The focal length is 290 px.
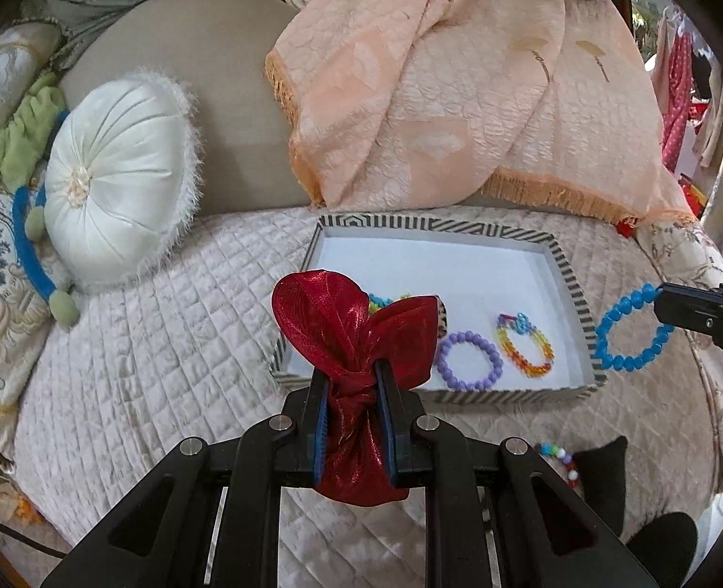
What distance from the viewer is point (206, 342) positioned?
301mm

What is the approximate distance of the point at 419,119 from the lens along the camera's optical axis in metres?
0.359

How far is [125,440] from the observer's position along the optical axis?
8.28 inches

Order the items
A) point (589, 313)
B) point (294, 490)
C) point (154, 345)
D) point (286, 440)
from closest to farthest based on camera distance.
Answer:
point (286, 440) < point (294, 490) < point (589, 313) < point (154, 345)

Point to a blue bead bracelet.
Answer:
(632, 328)

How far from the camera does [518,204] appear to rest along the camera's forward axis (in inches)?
16.31

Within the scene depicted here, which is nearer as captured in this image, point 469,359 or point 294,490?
point 294,490

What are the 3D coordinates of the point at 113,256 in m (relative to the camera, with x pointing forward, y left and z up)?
(0.324, 0.376, 0.059)

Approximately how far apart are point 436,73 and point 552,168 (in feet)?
0.759

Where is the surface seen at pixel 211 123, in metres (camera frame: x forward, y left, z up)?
(0.385, 0.250, 0.290)

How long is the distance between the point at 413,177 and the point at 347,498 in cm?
41.1

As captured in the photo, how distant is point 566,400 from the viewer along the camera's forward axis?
0.757 feet

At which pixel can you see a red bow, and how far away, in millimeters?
(335, 316), 114 millimeters

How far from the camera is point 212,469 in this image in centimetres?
5.9

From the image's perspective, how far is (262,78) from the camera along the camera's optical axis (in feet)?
1.133

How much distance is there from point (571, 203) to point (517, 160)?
0.507 feet

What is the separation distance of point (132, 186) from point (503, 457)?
0.474 meters

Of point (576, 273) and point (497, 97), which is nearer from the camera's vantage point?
point (497, 97)

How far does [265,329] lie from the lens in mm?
310
